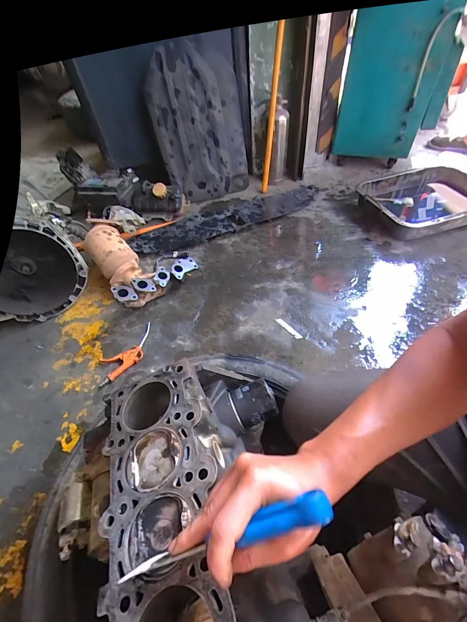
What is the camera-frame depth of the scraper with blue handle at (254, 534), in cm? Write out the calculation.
Edge pixels: (119, 579), (332, 520)
True size across the line of sight: about 18.9 cm
Size in pixels = sqrt((332 - 119)^2 + (579 - 520)^2) = 221 px
Focal length: about 290 px
Depth = focal length * true size / size in pixels = 290 * 18.9 / 221 = 24.8 cm
